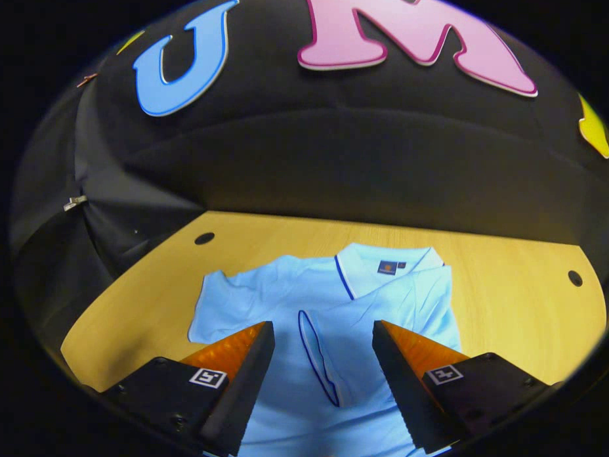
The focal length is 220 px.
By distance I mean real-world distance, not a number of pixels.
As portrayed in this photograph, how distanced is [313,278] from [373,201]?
19.9 centimetres

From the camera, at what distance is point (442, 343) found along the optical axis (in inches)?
6.46

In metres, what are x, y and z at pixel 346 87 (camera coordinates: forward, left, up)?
(0.237, -0.057, 0.236)

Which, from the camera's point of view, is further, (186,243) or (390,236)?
(186,243)

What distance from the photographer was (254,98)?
29.3 centimetres

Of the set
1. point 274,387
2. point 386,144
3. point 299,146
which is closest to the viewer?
point 274,387

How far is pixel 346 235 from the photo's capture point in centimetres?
40.1

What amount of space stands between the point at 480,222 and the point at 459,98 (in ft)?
0.89

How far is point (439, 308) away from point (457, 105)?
32.3 cm

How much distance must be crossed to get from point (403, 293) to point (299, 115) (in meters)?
0.34

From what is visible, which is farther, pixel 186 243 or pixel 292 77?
pixel 186 243

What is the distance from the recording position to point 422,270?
27.6 centimetres

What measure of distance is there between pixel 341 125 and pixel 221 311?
363 millimetres

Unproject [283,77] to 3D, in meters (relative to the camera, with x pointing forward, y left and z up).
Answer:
(0.250, 0.040, 0.273)

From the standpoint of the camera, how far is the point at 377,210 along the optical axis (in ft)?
1.29

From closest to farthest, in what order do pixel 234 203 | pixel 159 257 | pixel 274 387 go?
1. pixel 274 387
2. pixel 159 257
3. pixel 234 203

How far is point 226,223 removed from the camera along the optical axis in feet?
1.70

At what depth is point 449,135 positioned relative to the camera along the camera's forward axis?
0.23 m

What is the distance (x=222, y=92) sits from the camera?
29.0 centimetres

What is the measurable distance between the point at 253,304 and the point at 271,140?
1.025 feet

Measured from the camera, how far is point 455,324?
18.2 centimetres

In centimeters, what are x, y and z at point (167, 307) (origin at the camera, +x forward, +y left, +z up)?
(27.4, 23.3, -14.7)

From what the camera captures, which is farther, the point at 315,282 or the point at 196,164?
the point at 196,164
